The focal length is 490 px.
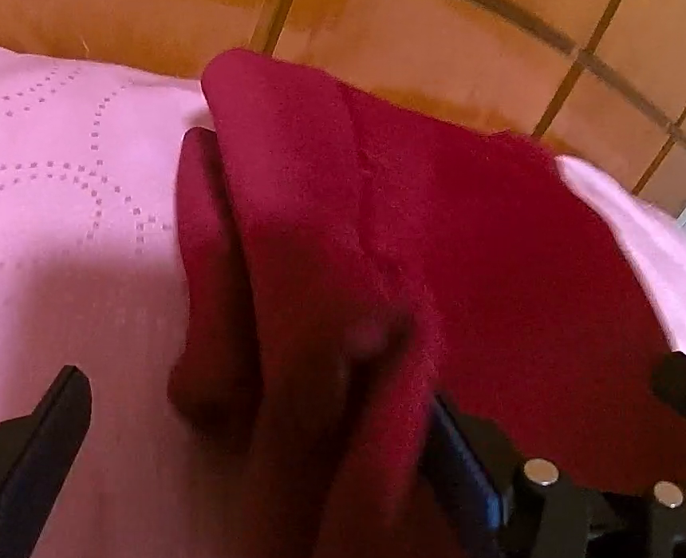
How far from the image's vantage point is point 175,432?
132 millimetres

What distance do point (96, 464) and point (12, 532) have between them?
5.7 cm

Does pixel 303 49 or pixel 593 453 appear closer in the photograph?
pixel 593 453

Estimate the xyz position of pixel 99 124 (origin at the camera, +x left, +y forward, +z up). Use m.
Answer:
(0.120, 0.217, 0.078)

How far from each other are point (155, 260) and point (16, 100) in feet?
0.43

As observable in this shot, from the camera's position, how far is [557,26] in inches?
18.51

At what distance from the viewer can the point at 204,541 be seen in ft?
0.37

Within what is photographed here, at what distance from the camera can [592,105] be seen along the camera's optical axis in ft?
1.97

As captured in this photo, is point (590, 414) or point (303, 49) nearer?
point (590, 414)

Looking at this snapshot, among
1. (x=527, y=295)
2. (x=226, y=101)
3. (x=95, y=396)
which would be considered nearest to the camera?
(x=95, y=396)

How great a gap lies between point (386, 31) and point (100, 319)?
1.217 ft

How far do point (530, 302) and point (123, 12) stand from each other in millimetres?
330

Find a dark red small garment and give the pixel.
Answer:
[371, 287]

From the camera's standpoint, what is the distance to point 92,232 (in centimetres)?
16.8

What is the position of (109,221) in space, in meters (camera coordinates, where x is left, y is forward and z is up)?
(0.091, 0.176, 0.022)

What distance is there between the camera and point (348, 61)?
0.41 metres

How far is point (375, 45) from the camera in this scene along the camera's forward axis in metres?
0.41

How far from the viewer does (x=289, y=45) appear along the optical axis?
380 mm
